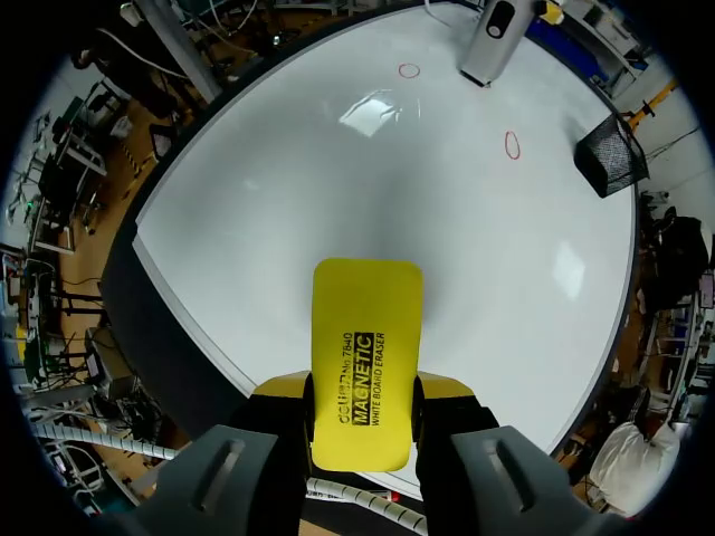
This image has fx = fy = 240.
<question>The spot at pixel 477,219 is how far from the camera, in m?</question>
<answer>0.184 meters</answer>
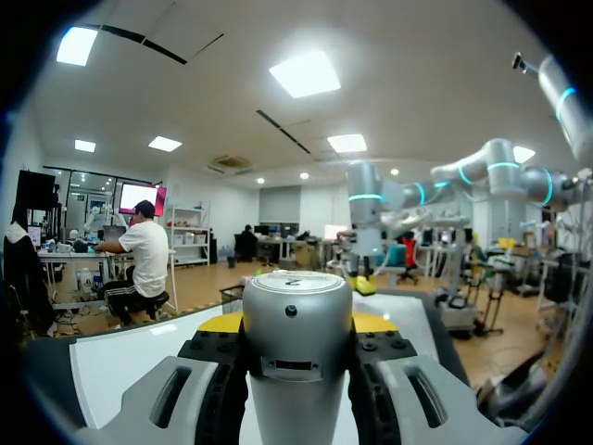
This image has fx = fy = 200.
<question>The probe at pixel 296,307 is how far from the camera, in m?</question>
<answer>0.071 meters</answer>
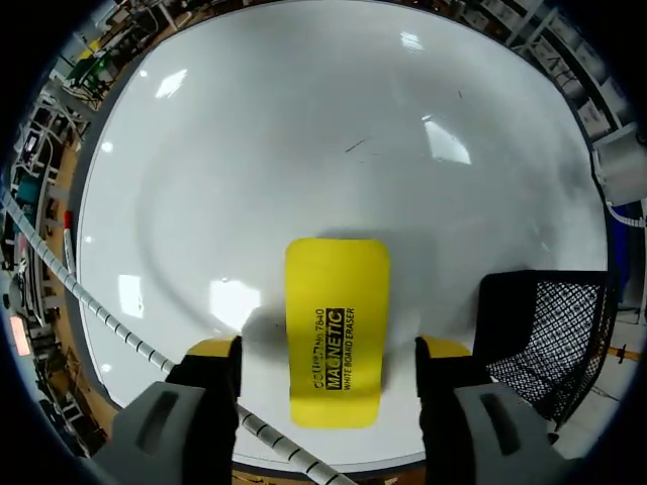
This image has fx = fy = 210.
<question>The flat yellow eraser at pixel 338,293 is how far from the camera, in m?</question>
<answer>0.097 meters</answer>
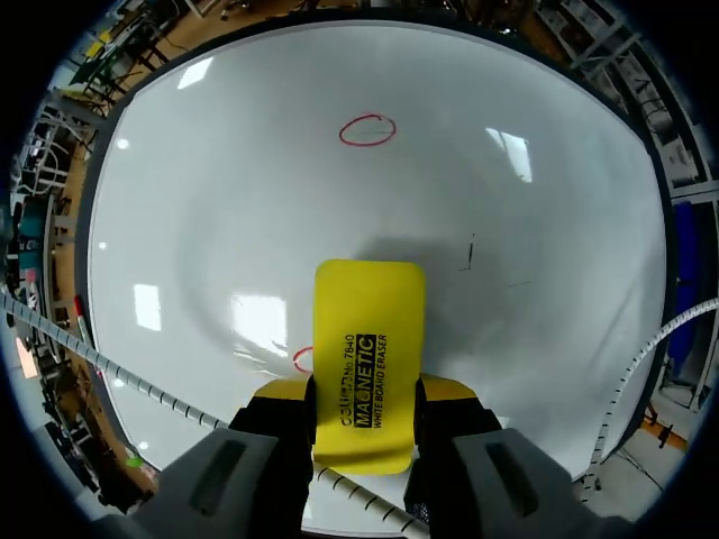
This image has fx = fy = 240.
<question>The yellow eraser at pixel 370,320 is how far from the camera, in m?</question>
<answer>0.090 meters</answer>
